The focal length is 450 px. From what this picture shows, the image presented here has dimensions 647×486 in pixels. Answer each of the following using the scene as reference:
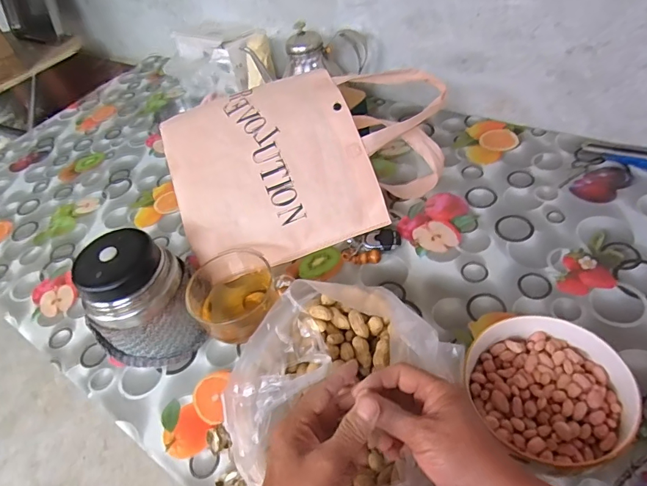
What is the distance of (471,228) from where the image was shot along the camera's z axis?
23.98 inches

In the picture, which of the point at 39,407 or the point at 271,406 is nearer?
the point at 271,406

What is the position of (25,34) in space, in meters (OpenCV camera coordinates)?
(-0.879, -0.616, 1.330)

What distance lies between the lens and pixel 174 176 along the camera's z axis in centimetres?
60.1

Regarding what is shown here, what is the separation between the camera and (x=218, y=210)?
56.7 centimetres

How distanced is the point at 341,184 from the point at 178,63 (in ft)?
1.950

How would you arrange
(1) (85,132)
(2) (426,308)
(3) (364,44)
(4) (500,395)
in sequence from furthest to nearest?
(1) (85,132) → (3) (364,44) → (2) (426,308) → (4) (500,395)

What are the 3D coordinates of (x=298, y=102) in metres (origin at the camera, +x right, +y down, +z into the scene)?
(-0.033, -0.189, 0.606)

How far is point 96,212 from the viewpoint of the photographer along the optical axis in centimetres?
77.8

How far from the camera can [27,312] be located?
653 millimetres

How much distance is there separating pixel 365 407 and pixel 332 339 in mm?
147

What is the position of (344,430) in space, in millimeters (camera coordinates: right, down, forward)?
(15, 135, 325)

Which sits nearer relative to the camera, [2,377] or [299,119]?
[299,119]

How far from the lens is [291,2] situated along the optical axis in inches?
32.53

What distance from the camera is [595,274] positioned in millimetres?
520

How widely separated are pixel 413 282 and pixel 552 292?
6.23 inches

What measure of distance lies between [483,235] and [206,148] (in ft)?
1.263

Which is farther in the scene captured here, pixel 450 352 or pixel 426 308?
pixel 426 308

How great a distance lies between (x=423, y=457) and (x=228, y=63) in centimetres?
78.7

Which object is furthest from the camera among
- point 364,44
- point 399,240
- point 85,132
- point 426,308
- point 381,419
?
point 85,132

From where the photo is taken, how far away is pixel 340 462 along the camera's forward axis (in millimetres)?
307

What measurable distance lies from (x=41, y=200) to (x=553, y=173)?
87.2 centimetres

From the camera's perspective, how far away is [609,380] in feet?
1.318
